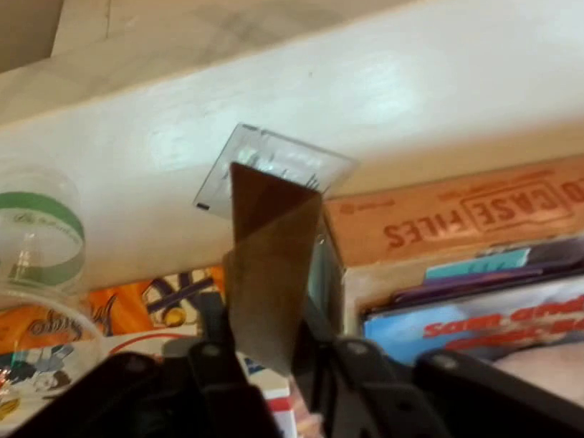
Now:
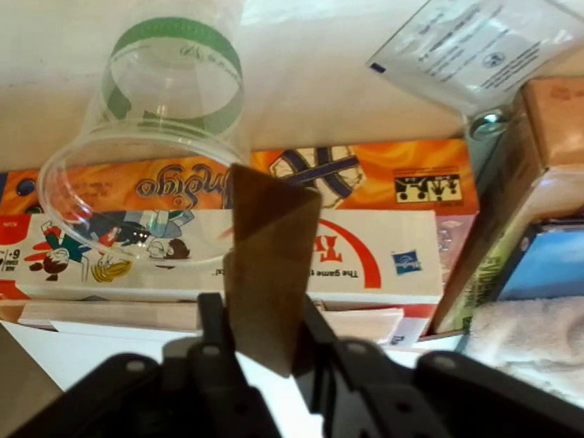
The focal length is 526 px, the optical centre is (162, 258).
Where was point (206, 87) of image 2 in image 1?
[45, 245]
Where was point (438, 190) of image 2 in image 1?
hidden
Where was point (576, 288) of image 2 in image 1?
hidden
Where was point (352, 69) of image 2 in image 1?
[184, 209]
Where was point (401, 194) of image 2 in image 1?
hidden
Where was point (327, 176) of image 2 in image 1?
[189, 296]
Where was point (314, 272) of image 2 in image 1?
hidden
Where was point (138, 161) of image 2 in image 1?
[31, 304]
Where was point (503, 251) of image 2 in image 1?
hidden
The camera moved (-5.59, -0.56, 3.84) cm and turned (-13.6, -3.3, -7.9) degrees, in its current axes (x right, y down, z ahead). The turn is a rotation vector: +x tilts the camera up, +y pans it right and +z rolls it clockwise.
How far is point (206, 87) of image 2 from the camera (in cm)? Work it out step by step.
In image 1: (45, 245)
Lens distortion: small
Corrected for the turn = (45, 245) rotated by (13.6, 3.3, 7.9) degrees = (84, 104)
Shift in x = 84 - 206 = -122 px
Pixels from centre = 84 - 162 = -78 px
Depth = (focal length * move right - pixels from centre * move ahead) / shift = (526 * (-5.59) - (-78) * 3.84) / (-122) = (-2940.34 - (-299.52)) / (-122) = -2640.82 / (-122) = 21.6 cm
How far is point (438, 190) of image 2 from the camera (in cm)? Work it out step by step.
In image 1: hidden, so can't triangulate
Estimated depth ~ 28.6 cm
